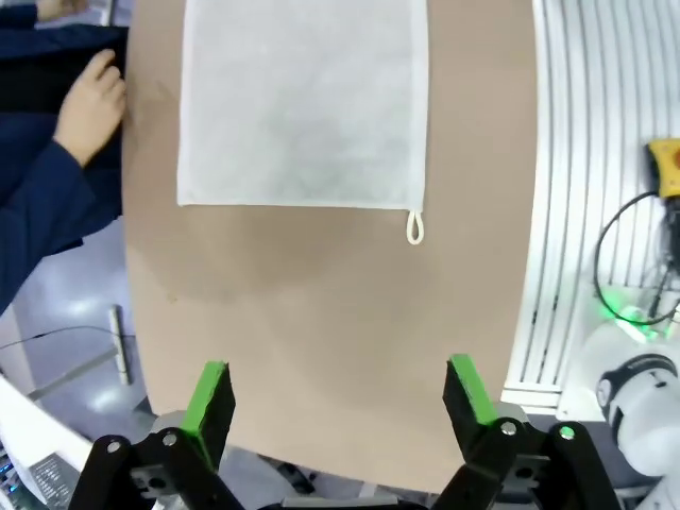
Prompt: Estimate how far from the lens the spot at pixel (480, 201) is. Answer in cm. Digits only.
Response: 40.3

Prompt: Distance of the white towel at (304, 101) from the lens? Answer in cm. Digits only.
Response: 43.7

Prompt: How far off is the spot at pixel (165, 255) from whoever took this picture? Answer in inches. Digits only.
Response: 21.9

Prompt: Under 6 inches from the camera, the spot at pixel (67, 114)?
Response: No

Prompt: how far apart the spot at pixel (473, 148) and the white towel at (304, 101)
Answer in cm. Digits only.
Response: 20.6

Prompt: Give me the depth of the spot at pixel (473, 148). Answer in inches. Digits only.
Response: 15.4

